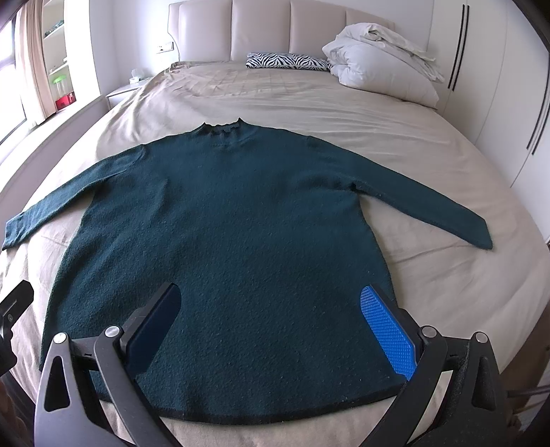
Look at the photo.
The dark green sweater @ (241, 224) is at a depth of 20.9 cm.
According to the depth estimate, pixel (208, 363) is 14.9 cm from the camera.
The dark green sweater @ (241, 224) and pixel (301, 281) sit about 7.8 cm from each other.
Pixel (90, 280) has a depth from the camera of 16.4 cm.
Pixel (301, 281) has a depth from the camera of 17.9 cm.
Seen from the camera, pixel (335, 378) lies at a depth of 12.9 cm.
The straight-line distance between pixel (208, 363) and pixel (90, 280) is 15.1 cm.
